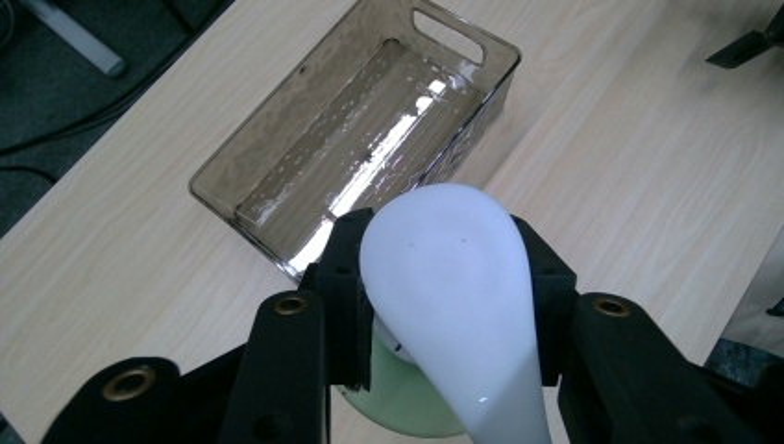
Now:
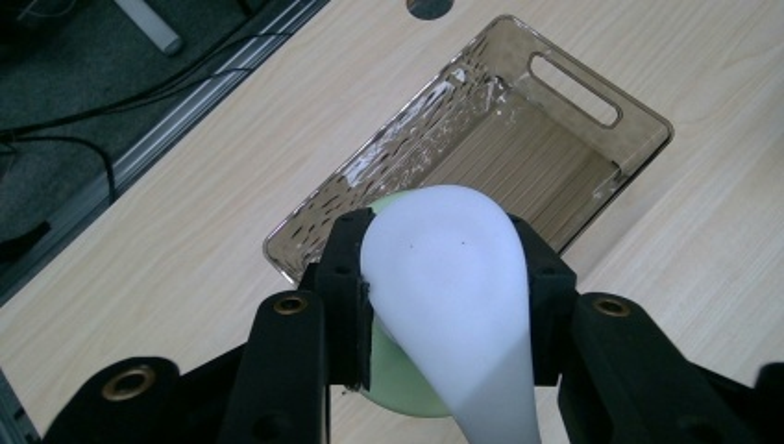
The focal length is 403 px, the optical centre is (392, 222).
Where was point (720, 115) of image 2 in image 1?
[577, 52]
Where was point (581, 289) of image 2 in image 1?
hidden
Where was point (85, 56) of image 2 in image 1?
[26, 86]
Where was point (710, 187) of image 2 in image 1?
[574, 109]
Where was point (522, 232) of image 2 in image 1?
on the gripper
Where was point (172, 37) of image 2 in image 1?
[115, 60]
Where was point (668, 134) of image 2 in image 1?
[517, 57]
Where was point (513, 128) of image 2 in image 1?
[410, 80]
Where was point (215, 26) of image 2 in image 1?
[158, 47]
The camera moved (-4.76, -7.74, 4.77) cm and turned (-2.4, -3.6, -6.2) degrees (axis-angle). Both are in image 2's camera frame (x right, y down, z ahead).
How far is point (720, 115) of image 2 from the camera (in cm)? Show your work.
Same point in image 1: (577, 52)
Lens distortion: small
With the camera's turn undone = (577, 52) rotated by (2.4, 3.6, 6.2) degrees = (632, 49)
Disparity in x = 632 - 720 = -88 px
Pixels from centre = 632 - 392 = 240 px
Depth = (focal length * move right - pixels from centre * move ahead) / disparity = (403 * (-4.76) - 240 * 4.77) / (-88) = (-1918.28 - 1144.8) / (-88) = -3063.08 / (-88) = 34.8 cm
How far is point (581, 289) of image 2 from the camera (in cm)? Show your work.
Same point in image 1: hidden, so can't triangulate
Depth by eye: about 32.5 cm
